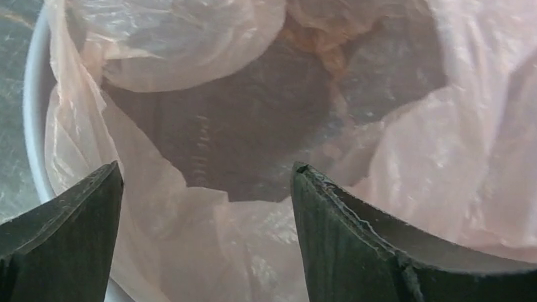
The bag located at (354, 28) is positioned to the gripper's right.
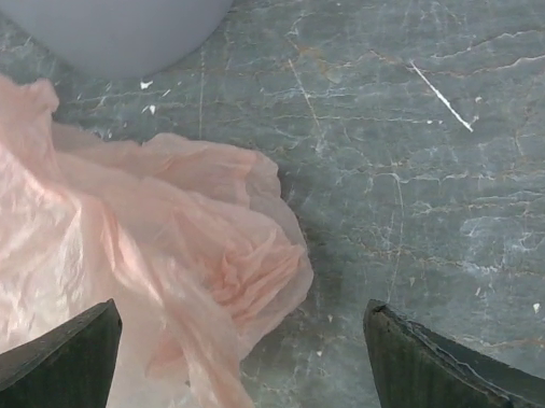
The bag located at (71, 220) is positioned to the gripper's left.
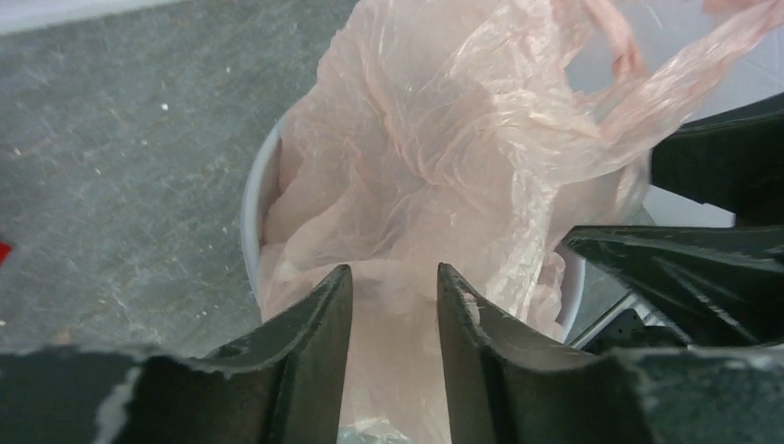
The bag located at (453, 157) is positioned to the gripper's right.
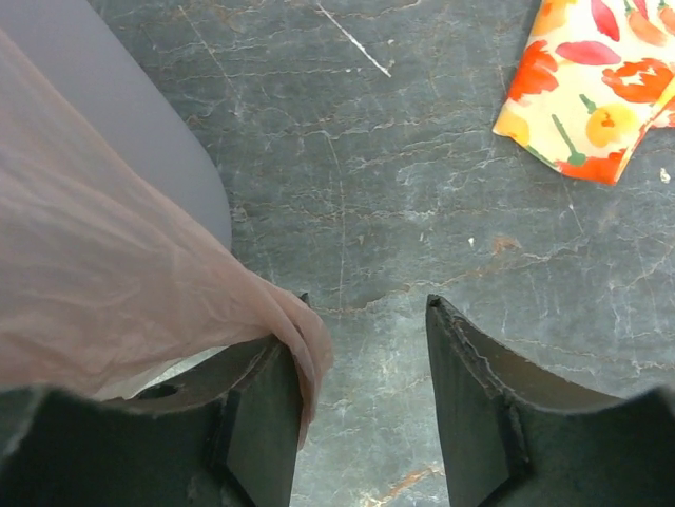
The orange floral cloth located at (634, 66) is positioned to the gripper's right.
